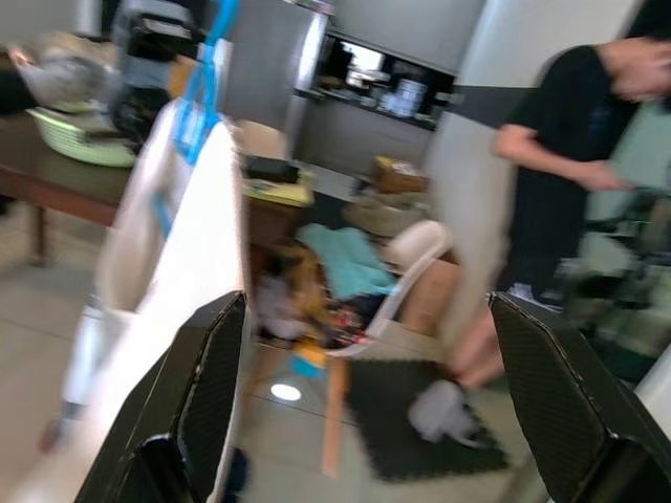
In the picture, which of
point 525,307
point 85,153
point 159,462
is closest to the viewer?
point 159,462

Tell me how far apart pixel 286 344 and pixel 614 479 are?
0.994 meters

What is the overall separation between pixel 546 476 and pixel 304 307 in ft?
3.144

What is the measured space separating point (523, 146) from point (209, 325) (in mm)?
1234

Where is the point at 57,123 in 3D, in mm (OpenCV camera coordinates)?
(-487, -212, 740)

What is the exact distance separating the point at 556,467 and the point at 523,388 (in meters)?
0.017

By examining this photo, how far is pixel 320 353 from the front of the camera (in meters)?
1.023

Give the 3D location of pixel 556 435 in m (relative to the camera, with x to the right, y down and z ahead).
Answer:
(0.041, 0.035, 0.077)

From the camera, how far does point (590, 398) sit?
2.75 inches

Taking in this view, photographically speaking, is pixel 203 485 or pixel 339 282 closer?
pixel 203 485

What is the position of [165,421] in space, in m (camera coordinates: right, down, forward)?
(-0.027, 0.028, 0.067)

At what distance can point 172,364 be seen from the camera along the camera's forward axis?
0.256ft

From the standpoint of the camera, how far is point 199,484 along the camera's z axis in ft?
0.267

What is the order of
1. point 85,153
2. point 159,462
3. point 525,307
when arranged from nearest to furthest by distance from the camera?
1. point 159,462
2. point 525,307
3. point 85,153

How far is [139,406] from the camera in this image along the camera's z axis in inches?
2.79

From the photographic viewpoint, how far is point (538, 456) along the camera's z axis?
83mm

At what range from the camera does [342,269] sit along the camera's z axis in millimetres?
1071

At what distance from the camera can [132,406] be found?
7.1 cm

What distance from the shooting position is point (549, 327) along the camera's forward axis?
8.6 cm

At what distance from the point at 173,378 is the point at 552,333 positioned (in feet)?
0.238

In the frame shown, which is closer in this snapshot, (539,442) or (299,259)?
(539,442)

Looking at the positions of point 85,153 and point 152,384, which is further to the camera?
point 85,153
